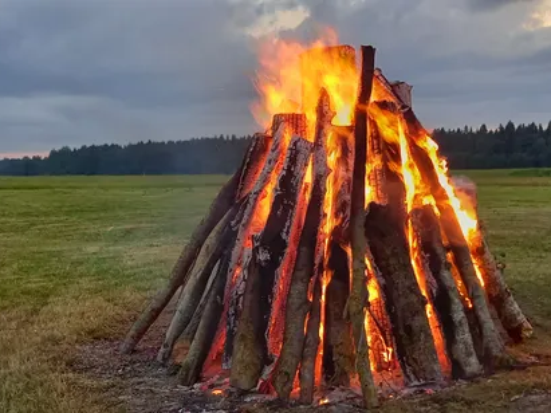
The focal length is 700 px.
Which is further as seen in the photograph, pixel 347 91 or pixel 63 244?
pixel 63 244

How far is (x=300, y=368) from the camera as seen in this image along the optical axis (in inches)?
235

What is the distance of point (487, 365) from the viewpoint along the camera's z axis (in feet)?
20.9

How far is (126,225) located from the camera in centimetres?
2361

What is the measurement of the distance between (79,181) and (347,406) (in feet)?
216

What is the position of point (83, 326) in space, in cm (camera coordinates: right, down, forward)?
(-237, 148, 867)

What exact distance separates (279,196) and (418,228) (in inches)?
56.0

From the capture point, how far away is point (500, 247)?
15401mm

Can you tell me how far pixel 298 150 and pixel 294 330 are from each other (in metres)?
1.79

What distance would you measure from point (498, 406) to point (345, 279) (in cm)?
167

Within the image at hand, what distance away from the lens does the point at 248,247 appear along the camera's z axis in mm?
6646

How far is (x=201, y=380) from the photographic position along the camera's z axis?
6427mm

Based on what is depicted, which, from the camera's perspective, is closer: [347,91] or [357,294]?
[357,294]

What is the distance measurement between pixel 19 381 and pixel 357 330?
3.24 metres

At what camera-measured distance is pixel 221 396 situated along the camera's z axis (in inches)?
236

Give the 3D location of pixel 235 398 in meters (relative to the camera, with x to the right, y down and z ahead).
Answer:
(-0.34, 1.64, 5.93)

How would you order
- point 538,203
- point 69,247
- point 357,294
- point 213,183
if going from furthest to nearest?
point 213,183 → point 538,203 → point 69,247 → point 357,294

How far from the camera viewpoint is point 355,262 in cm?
621

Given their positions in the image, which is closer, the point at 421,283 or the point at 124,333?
the point at 421,283

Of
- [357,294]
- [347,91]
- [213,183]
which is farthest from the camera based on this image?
[213,183]

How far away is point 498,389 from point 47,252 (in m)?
13.4

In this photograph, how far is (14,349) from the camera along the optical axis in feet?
25.7

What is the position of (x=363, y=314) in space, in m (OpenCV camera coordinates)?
(0.78, 0.95, 6.09)
